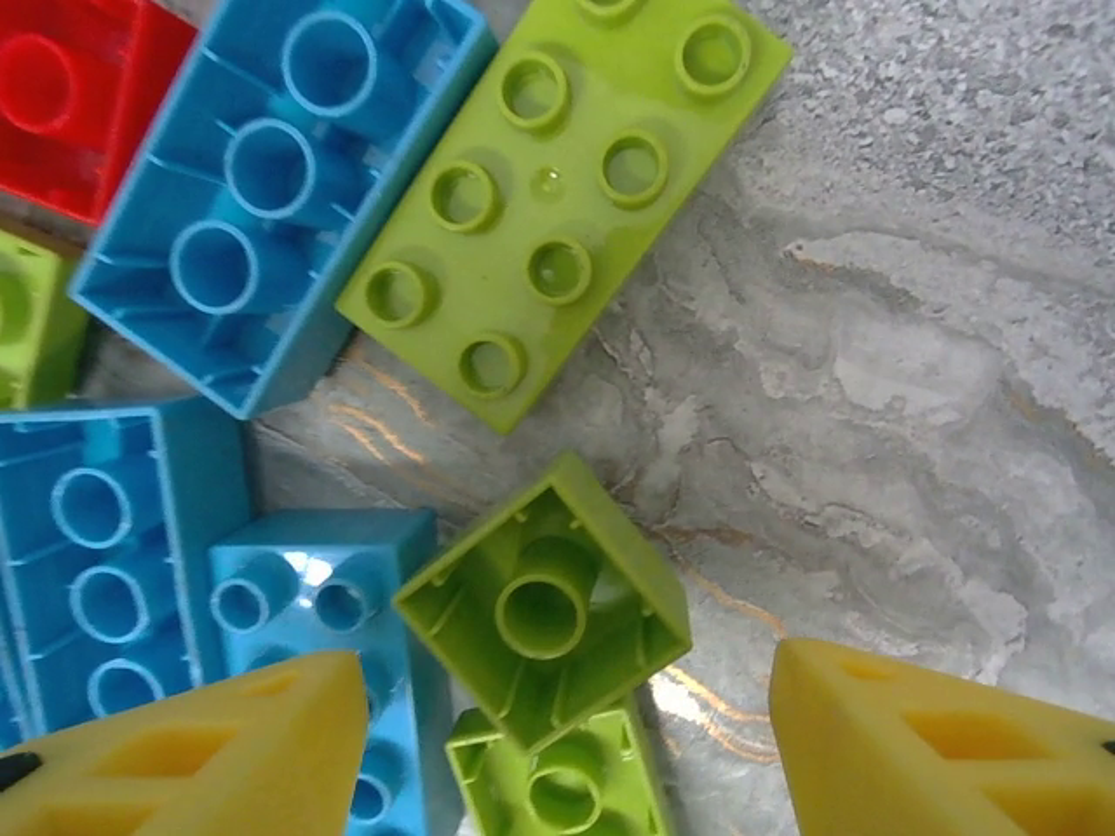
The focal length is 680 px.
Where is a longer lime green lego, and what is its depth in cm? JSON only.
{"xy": [567, 209], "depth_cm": 9.1}
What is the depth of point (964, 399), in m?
0.11
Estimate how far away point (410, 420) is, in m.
0.12
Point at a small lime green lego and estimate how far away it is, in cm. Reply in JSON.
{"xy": [544, 610], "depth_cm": 10.6}
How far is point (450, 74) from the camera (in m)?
0.09
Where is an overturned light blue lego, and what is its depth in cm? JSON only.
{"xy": [281, 194], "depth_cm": 9.9}
